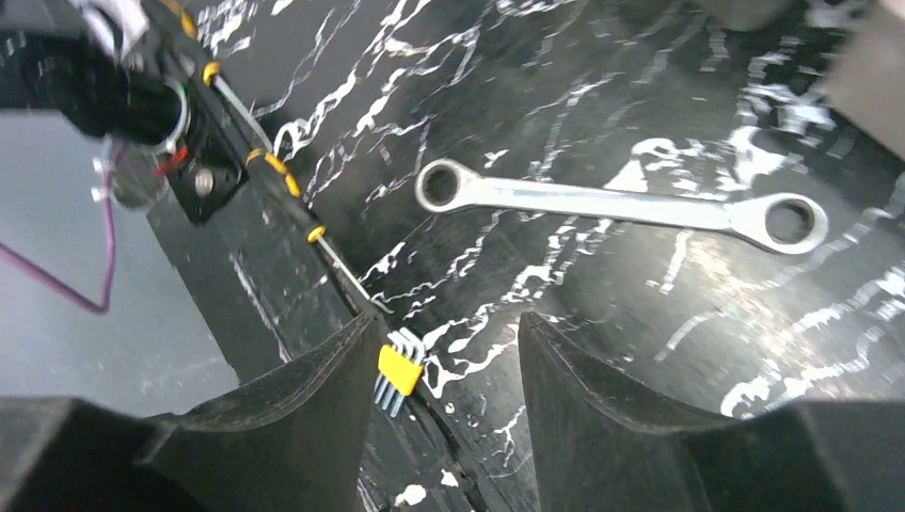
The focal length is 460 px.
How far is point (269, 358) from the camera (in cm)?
36.2
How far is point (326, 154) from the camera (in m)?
0.357
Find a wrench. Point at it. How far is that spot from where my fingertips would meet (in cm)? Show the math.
Where the fingertips would meet: pixel (447, 320), depth ≈ 14.9 cm
Wrench: pixel (450, 187), depth ≈ 31.7 cm
Ahead = object depth - fingertip depth = 31.7 - 14.9 = 16.8 cm
Right of the fingertips ≈ 0.0 cm
Down from the fingertips ≈ -6.9 cm
Straight-line distance = √(ahead² + right² + down²) = √(16.8² + 0.0² + (-6.9)²) = 18.2 cm
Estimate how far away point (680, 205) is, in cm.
26.1
